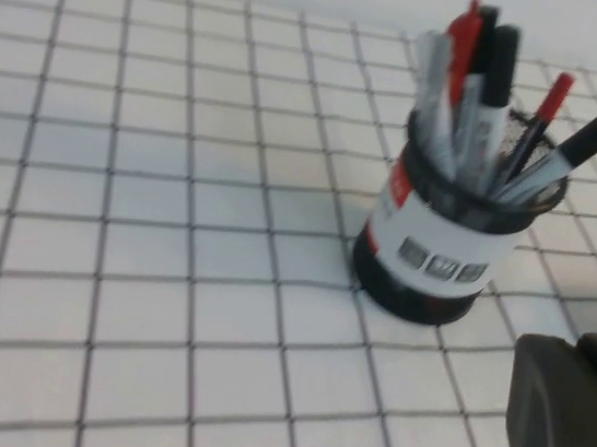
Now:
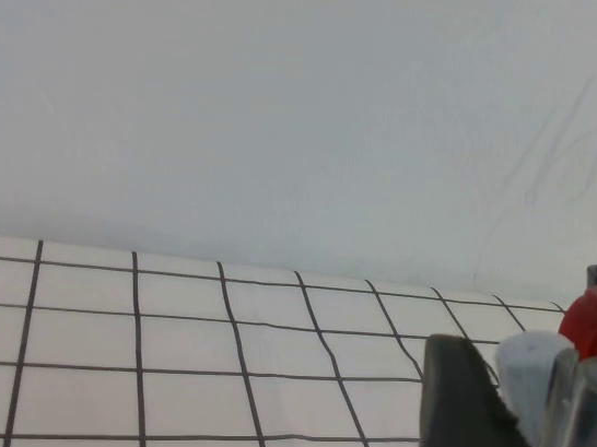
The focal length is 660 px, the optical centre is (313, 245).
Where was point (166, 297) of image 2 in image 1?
[259, 36]
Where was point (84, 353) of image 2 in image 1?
[214, 65]
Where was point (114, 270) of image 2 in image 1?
[225, 16]
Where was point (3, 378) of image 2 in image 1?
[173, 74]
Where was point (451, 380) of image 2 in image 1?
on the gripper
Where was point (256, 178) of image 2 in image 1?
out of view
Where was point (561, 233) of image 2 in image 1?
[547, 5]
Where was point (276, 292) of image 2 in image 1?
[331, 38]
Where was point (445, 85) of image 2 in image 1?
out of view
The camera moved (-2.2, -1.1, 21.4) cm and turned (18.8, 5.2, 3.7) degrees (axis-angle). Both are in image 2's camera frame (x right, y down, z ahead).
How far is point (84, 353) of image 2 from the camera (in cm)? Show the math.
Match in image 1: (214, 65)
Lens distortion: small
With the camera's turn undone = (214, 65) rotated by (-18.8, -5.2, -3.7) degrees = (151, 293)
Shift in x = 151 - 84 = 67 px
Pixels from centre = 151 - 313 = -162 px
Depth = (focal length * move right - pixels from centre * move ahead) / shift = (660 * (-2.2) - (-162) * 21.4) / 67 = (-1452 - (-3466.8)) / 67 = 2014.8 / 67 = 30.1 cm
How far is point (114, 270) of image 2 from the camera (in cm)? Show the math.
Match in image 1: (225, 16)
Lens distortion: small
With the camera's turn undone = (225, 16) rotated by (-18.8, -5.2, -3.7) degrees = (162, 247)
Shift in x = 162 - 114 = 48 px
Pixels from centre = 162 - 313 = -151 px
Depth = (focal length * move right - pixels from centre * move ahead) / shift = (660 * (-2.2) - (-151) * 21.4) / 48 = (-1452 - (-3231.4)) / 48 = 1779.4 / 48 = 37.1 cm
